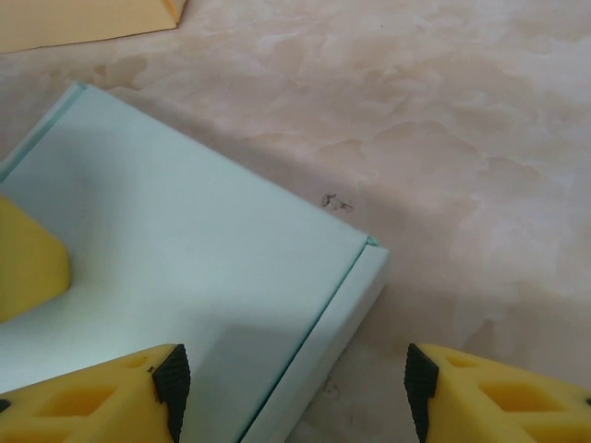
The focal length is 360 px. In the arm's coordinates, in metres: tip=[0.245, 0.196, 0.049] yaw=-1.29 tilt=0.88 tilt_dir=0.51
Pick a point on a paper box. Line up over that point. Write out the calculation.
Paper box: pixel (186, 250)
Going straight down, the gripper lands at: (300, 362)
Offset right in the image ≈ -0.036 m
Offset up in the image ≈ 0.033 m
Image right, in the arm's axes = (cos(yaw), sin(yaw)) = (cos(-1.29), sin(-1.29)) = (0.277, -0.961)
Image up, in the arm's axes = (-sin(yaw), cos(yaw)) = (0.961, 0.277)
Move = offset right * image right + offset up * image up = -0.036 * (0.277, -0.961) + 0.033 * (0.961, 0.277) = (0.022, 0.044) m
Goal = tip + move = (0.245, 0.196) + (0.022, 0.044) = (0.267, 0.240) m
Distance to move = sqrt(0.022^2 + 0.044^2) = 0.049 m
Lined up before moving (within 0.02 m)? 0.049 >= 0.02, so no
